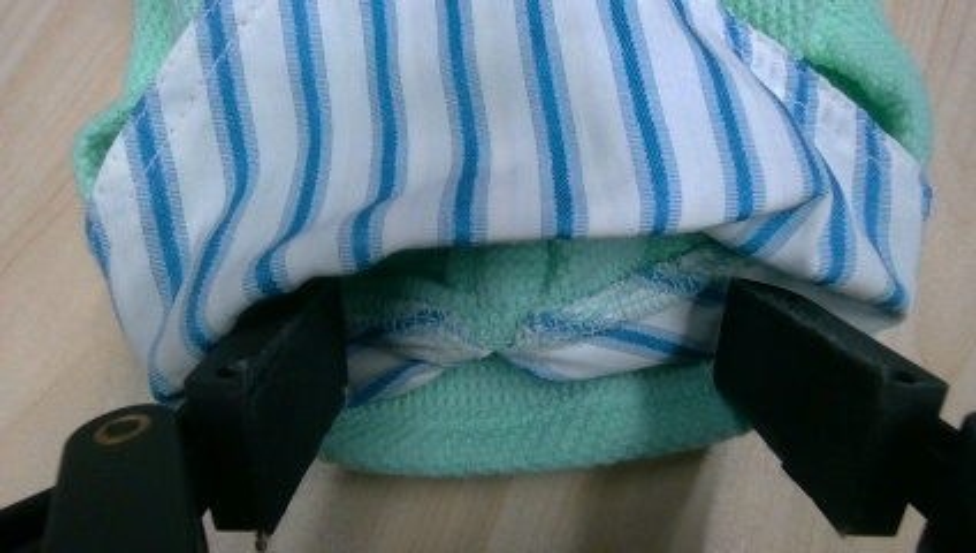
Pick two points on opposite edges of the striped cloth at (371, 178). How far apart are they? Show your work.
Physical size ≈ 11.8 cm
Edge pixels: (88, 211), (870, 121)
Size in pixels = sqrt((870 - 88)^2 + (211 - 121)^2) = 787 px
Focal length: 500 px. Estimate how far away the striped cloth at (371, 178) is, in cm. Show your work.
Distance = focal length * physical size / size in pixels = 500 * 11.8 / 787 = 7.5 cm
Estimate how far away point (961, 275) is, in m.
0.112
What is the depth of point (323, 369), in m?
0.077
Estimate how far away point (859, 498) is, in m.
0.062
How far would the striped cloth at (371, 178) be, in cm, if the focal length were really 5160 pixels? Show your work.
Distance = focal length * physical size / size in pixels = 5160 * 11.8 / 787 = 77.4 cm
